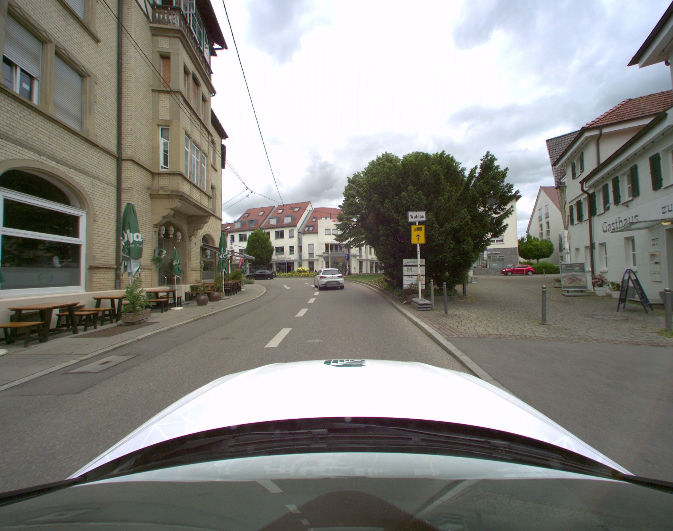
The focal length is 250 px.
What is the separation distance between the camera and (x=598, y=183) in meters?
12.1

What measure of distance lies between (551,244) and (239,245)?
2196 inches

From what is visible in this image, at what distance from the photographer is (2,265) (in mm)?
4655

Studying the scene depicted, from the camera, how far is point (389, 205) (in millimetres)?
10118

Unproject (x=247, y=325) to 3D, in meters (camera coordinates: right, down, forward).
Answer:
(-2.58, 1.66, 6.94)

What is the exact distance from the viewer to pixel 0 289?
5431 millimetres

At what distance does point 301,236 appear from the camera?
4977 cm

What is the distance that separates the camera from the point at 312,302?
11.0 metres

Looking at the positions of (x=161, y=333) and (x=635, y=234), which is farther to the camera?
(x=635, y=234)

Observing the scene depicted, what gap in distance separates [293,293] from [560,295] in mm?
13830

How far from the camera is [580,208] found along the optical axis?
1387cm

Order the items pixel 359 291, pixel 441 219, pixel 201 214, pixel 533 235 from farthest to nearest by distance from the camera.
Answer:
pixel 533 235
pixel 359 291
pixel 201 214
pixel 441 219

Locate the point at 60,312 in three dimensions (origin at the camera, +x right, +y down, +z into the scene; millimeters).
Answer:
(-7252, 1244, 6510)

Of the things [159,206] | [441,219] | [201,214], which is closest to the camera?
[441,219]

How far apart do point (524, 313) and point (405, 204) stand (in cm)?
472

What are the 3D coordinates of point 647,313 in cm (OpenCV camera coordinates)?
(822, 131, 675)

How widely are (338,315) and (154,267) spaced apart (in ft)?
25.8

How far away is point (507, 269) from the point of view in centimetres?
3145

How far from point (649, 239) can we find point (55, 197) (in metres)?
20.9

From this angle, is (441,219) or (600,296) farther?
(600,296)

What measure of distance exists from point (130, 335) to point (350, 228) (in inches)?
871

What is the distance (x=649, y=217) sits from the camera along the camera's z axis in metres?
8.74

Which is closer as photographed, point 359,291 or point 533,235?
point 359,291
